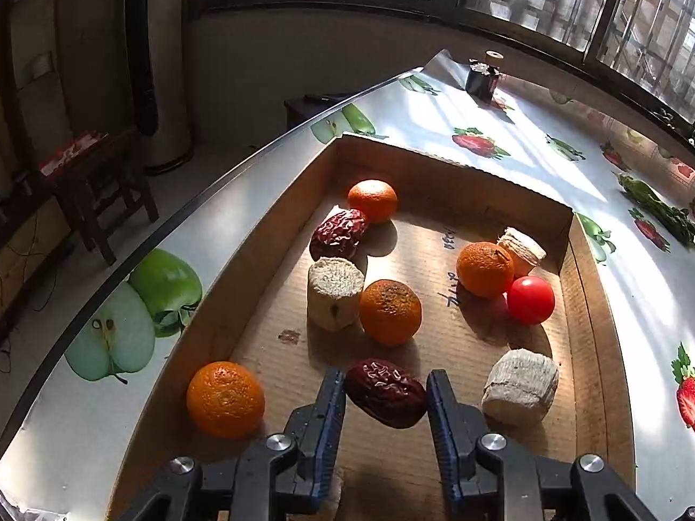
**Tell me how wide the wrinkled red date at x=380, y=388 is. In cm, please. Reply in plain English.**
Just about 2.0 centimetres.

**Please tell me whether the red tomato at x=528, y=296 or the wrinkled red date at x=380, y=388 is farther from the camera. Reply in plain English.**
The red tomato is the more distant one.

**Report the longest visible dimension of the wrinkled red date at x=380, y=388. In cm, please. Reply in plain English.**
close to 3.0 centimetres

